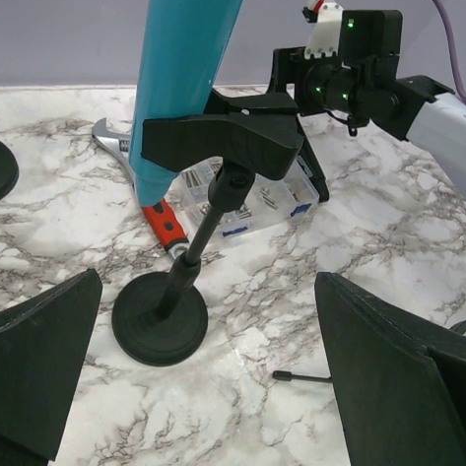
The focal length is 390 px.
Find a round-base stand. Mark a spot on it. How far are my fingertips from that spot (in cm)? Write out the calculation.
Where the fingertips would meet: at (209, 283), depth ≈ 14.9 cm
Round-base stand: at (157, 342), depth ≈ 41.8 cm
Forward = object depth − fingertip depth = 41.8 − 14.9 = 26.9 cm
Right of the fingertips ≈ -6.9 cm
Down from the fingertips ≈ 9.8 cm
Distance = √(forward² + right² + down²) = √(26.9² + (-6.9)² + 9.8²) = 29.4 cm
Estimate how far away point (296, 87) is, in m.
0.575
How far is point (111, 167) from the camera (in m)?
0.537
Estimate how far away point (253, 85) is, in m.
0.746
